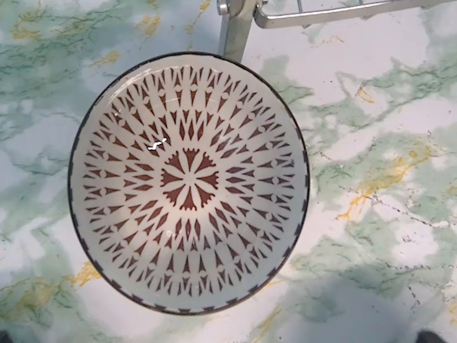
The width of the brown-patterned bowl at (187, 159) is 115 millimeters.
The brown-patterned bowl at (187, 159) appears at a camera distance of 246 millimeters.
